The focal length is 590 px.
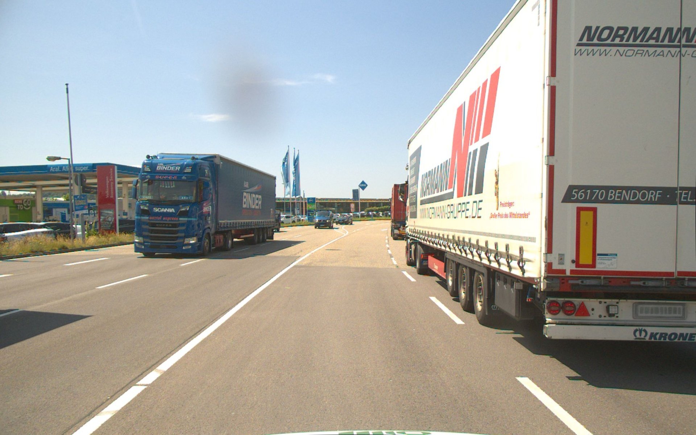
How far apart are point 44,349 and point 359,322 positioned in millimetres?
4161

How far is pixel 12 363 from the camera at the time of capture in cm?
620

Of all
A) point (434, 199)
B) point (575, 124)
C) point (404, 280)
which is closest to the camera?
point (575, 124)

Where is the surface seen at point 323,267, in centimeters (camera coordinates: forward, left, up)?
(1869, 96, -163)

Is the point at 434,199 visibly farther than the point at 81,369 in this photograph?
Yes

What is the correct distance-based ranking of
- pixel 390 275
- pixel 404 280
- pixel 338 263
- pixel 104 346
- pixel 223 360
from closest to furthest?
pixel 223 360 → pixel 104 346 → pixel 404 280 → pixel 390 275 → pixel 338 263

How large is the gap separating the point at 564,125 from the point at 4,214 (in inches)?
372

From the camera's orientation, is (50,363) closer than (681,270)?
No

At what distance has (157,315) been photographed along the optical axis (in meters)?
9.23

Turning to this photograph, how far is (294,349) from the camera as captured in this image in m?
6.91

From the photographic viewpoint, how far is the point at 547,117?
18.1 ft

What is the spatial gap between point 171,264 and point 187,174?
4.26 metres

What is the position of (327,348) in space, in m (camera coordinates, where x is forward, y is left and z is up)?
(7.01, 0.32, -1.53)

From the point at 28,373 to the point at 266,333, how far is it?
2.91m

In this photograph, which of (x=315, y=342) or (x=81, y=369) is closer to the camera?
(x=81, y=369)

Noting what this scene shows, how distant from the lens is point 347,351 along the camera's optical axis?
6979mm

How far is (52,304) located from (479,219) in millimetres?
7620

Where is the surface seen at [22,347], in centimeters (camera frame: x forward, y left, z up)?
(692, 391, -151)

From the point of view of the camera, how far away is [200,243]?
885 inches

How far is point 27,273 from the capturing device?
625 inches

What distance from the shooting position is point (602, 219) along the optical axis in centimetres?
520

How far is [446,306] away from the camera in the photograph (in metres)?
10.6

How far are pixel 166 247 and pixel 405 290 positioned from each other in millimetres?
12439
